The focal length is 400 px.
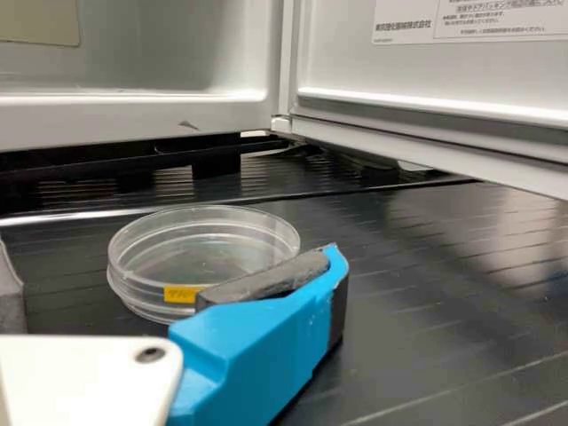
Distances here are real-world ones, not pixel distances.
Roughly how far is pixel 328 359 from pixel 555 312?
114mm

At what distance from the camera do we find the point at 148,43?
0.57m

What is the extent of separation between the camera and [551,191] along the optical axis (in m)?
0.23

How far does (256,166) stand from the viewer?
0.44 metres

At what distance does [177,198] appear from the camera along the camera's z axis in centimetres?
32.2

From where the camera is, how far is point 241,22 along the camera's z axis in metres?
0.43

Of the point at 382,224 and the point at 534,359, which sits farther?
the point at 382,224

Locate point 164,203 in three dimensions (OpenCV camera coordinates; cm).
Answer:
(-9.0, -0.5, 30.9)

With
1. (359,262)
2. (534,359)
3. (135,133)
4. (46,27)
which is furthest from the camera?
(46,27)

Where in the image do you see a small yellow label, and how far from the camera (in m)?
(182, 294), 0.156 m

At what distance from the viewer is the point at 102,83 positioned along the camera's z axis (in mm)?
566

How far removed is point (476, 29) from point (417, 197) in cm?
14.3

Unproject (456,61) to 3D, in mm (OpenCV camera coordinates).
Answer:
(113, -95, 258)

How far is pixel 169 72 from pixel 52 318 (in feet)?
1.48

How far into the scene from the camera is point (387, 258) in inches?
9.11

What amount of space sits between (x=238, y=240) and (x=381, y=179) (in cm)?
21.6

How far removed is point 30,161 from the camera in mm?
287

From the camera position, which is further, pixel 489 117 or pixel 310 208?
pixel 310 208
